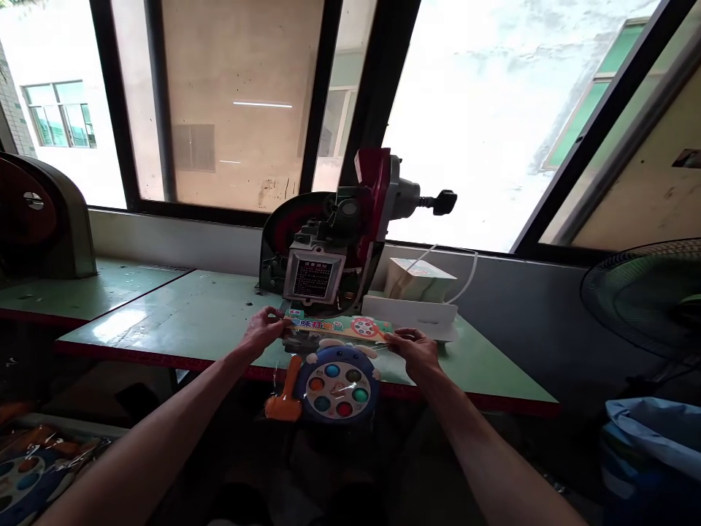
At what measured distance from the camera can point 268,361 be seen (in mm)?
440

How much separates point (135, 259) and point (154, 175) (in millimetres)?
552

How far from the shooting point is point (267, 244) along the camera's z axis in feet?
2.343

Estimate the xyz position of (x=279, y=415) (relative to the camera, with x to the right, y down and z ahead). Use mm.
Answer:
(-120, 339, 365)

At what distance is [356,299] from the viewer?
0.464 metres

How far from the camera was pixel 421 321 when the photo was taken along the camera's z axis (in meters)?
0.659

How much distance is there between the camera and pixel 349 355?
44.5 cm

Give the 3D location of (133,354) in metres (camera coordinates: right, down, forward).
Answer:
(-0.449, 0.253, 0.404)

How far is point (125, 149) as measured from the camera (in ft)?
2.796

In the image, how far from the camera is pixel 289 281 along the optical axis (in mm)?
403

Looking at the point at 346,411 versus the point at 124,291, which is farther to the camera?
the point at 124,291

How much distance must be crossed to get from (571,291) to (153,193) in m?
1.850

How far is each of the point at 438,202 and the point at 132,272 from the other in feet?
3.798

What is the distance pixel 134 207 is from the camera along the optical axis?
3.200 ft

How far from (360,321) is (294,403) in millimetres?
238

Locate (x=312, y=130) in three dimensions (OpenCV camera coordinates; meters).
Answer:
(-0.144, -0.648, 0.837)

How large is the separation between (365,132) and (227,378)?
40.13 inches

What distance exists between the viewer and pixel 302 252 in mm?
381

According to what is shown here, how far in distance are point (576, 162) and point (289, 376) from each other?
125.4 centimetres
